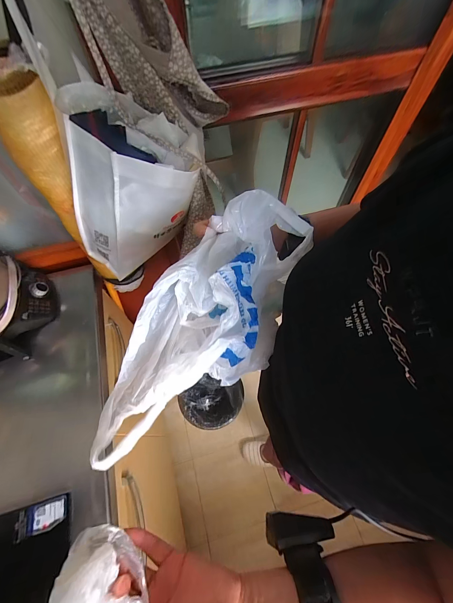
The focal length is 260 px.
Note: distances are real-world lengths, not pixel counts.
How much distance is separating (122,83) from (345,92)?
568 mm

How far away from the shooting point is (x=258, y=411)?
4.256ft

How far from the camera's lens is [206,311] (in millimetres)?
308

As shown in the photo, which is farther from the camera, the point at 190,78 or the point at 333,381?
the point at 333,381

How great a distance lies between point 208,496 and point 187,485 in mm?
108

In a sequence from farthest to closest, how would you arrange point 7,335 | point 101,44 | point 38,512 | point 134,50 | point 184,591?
point 7,335 → point 38,512 → point 101,44 → point 134,50 → point 184,591

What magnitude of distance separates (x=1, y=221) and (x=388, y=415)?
2.966 ft

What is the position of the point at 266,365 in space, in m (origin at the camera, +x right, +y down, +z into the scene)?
(0.064, 0.103, 0.414)

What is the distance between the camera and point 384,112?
2.596ft

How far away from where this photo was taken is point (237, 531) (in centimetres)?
112.0

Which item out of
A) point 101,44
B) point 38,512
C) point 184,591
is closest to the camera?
point 184,591

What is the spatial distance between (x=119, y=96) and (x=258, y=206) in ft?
0.945

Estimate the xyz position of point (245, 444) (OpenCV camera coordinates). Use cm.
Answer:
(8.9, 68.8, 124.2)

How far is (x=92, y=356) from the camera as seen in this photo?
0.876 metres

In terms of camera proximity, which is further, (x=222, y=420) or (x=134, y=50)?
(x=222, y=420)

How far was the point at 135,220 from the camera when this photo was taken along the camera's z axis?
433 mm

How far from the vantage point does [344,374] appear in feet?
1.648

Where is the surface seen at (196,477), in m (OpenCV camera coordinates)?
(-0.141, 0.816, 1.198)

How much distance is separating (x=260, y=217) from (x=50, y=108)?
0.356m

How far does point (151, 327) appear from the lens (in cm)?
32.4

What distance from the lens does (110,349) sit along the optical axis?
0.784 m

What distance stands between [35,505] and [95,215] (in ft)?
1.789

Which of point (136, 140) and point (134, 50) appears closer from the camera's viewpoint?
point (134, 50)
